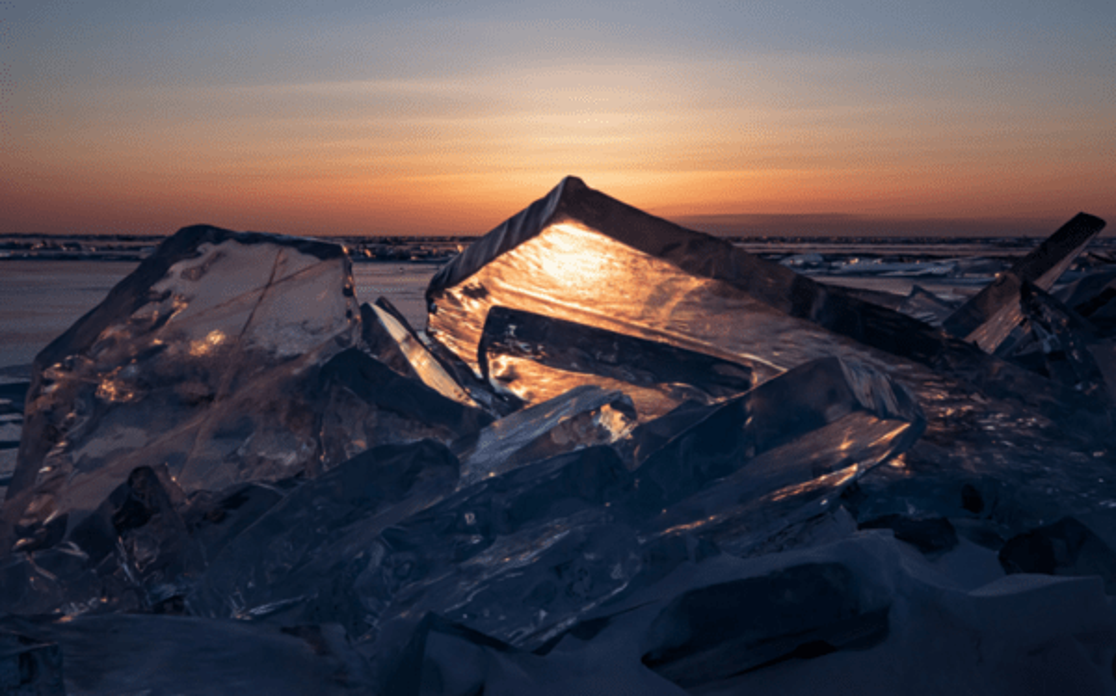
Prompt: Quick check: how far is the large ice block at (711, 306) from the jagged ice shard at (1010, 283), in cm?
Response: 102 centimetres

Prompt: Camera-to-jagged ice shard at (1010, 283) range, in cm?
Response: 255 centimetres

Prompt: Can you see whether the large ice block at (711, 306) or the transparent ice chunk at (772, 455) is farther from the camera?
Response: the large ice block

